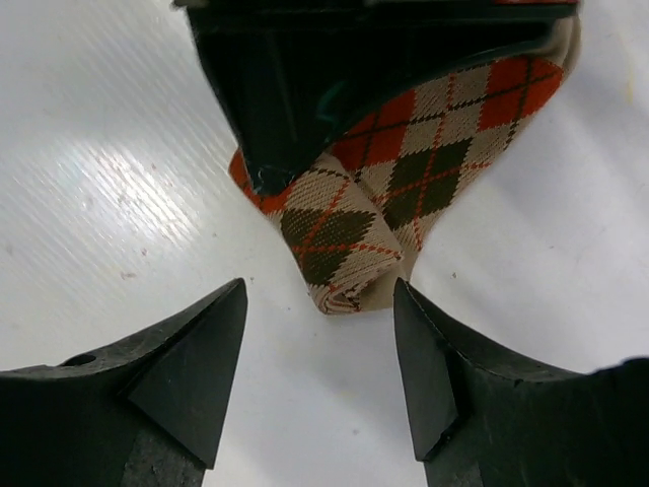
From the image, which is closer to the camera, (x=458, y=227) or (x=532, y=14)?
(x=532, y=14)

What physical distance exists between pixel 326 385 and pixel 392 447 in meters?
0.054

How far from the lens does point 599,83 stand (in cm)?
21.1

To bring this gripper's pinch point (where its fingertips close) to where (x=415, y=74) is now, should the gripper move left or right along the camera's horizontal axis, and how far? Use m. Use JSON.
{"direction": "right", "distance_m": 0.031}

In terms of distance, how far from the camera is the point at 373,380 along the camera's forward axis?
0.218 metres

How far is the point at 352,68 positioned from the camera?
0.418 ft

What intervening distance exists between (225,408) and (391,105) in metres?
0.151

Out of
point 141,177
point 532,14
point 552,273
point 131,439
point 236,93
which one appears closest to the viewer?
point 131,439

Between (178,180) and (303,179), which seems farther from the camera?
(178,180)

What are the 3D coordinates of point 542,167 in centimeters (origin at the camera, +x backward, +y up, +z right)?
(-21.4, 4.0, 11.3)

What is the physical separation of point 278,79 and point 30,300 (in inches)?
6.78

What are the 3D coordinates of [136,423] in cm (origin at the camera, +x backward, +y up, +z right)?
(-6.9, -3.2, -3.4)

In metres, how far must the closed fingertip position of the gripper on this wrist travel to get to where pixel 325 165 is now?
0.056

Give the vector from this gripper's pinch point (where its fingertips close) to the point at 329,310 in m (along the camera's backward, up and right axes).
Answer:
(-0.044, -0.015, 0.003)

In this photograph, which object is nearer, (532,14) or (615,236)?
(532,14)

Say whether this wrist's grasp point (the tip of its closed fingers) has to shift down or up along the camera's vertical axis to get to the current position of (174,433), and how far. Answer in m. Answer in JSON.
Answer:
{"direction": "down", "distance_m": 0.023}

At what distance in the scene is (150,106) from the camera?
19.5 centimetres

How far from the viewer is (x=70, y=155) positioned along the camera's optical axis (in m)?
0.195

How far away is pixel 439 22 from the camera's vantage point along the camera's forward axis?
10.3 cm

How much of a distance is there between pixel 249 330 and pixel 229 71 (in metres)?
0.130

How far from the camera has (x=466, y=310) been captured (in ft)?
0.715

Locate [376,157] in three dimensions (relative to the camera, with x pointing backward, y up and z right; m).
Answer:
(-0.198, 0.042, 0.022)

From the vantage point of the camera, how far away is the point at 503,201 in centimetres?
21.4

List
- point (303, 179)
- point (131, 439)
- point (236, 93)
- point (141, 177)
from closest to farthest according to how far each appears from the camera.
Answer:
1. point (131, 439)
2. point (236, 93)
3. point (303, 179)
4. point (141, 177)

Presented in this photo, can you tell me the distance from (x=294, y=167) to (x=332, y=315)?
0.282 feet

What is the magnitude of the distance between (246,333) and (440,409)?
14.5 centimetres

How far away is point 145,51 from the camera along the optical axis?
0.632 ft
